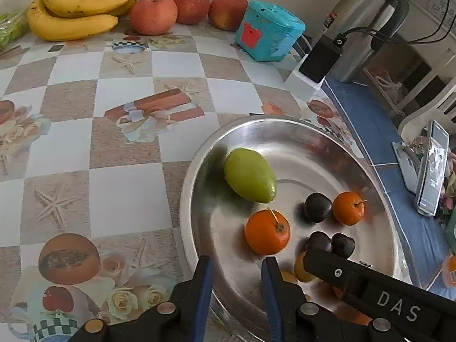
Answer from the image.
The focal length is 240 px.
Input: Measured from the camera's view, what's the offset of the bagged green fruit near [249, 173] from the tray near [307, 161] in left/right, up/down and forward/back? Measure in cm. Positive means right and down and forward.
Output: (-7, 2, -7)
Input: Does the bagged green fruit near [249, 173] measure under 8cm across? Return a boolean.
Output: True
